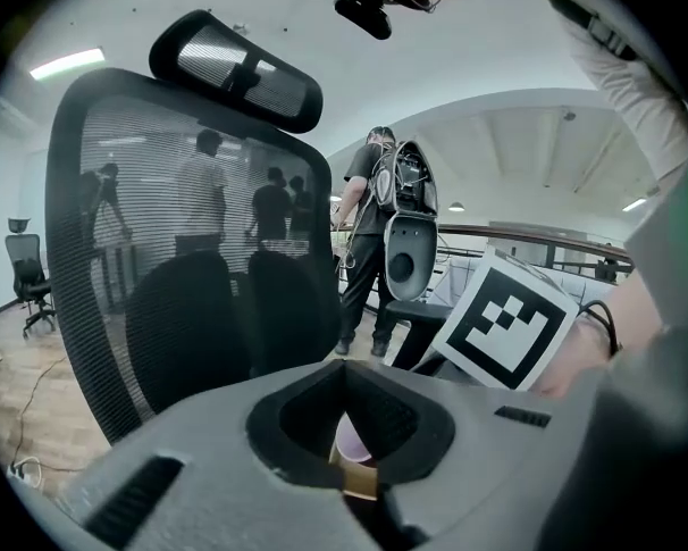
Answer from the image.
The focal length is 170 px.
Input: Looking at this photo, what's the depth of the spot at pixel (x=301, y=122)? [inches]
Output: 12.8 inches.
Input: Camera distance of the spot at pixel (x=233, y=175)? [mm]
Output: 224 millimetres.
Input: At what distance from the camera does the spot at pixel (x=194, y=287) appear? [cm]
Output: 17.7 centimetres.
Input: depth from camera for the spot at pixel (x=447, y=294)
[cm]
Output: 41.2 centimetres.
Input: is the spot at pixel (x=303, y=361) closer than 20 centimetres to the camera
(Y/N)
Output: N.
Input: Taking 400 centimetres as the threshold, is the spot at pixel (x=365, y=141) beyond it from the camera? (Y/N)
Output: N.
